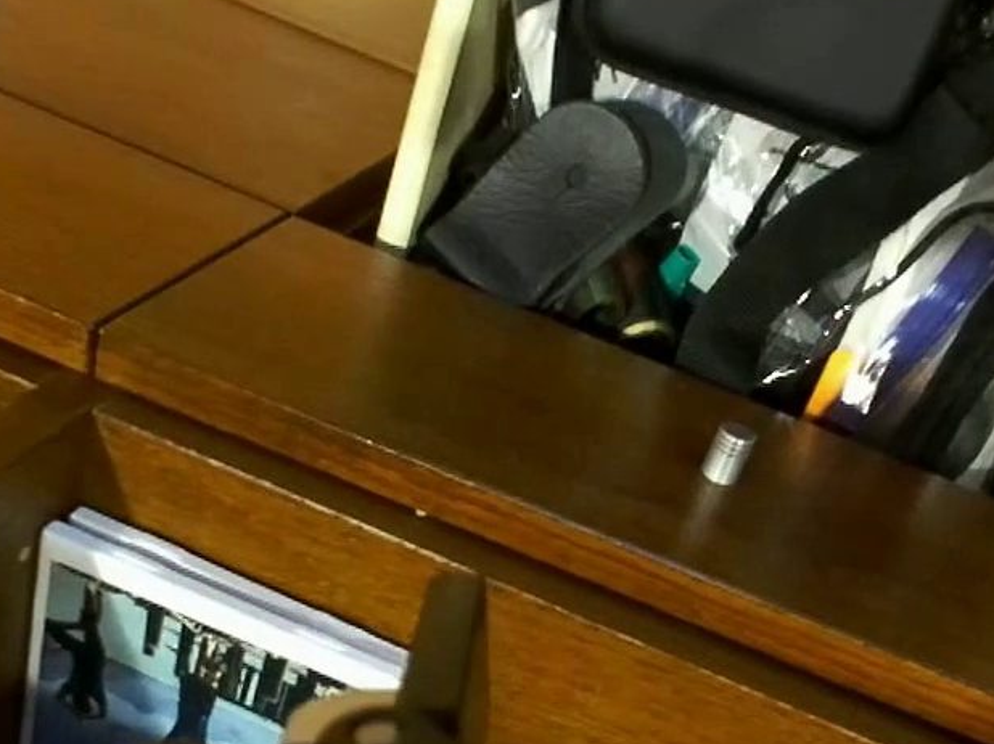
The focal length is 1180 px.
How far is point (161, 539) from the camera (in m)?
0.333
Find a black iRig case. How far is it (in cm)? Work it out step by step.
Pixel: (777, 7)
Edges: (575, 24), (951, 24)
Apparent span = 951 − 575 = 376 px
Actual span ≈ 12.1 cm
Distance = focal length × actual span ÷ apparent span = 1180 × 12.1 ÷ 376 = 38.0 cm
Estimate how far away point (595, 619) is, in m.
0.316
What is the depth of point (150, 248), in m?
0.371
